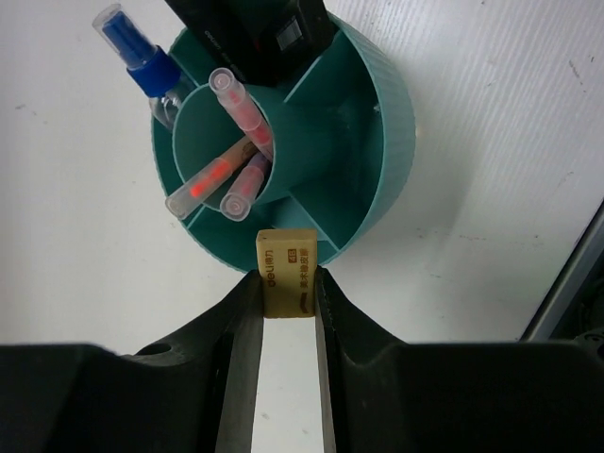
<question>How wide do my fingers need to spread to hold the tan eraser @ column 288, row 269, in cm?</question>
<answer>2.1 cm</answer>
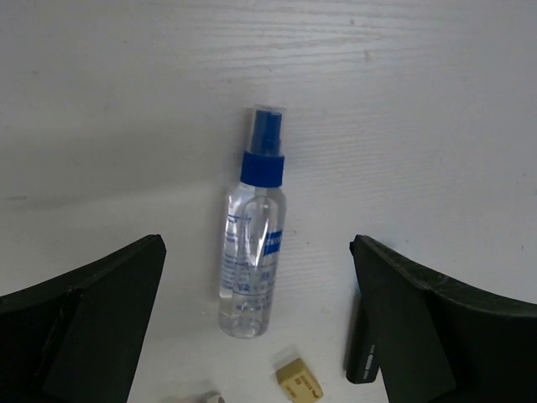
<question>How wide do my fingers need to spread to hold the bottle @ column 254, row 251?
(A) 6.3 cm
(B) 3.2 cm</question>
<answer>(B)</answer>
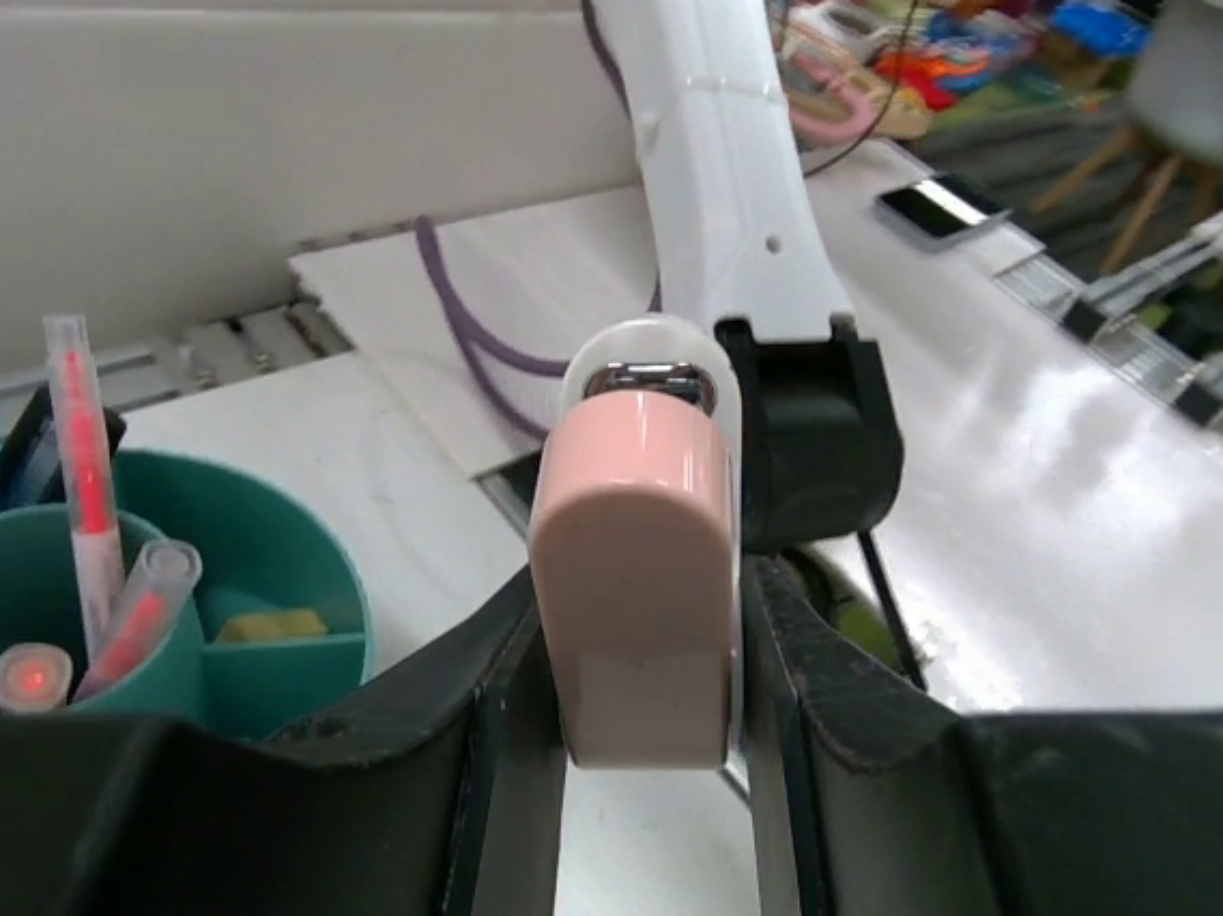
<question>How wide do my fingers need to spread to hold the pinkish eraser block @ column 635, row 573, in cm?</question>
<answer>2.2 cm</answer>
